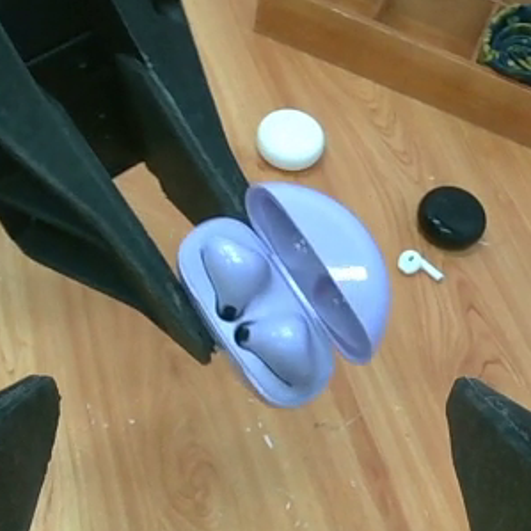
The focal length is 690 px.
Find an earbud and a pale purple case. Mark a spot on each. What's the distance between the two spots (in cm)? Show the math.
Earbud: pixel (237, 269), depth ~ 15.4 cm
Pale purple case: pixel (327, 263), depth ~ 14.8 cm
Gap in the image plane ~ 2.0 cm
Depth gap = 15.4 - 14.8 = 0.6 cm
Straight-line distance = sqrt(gap in the image plane**2 + depth gap**2) = sqrt(2.0**2 + 0.6**2) = 2.1 cm
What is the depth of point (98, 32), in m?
0.19
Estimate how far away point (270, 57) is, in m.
0.55
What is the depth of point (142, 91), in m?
0.18
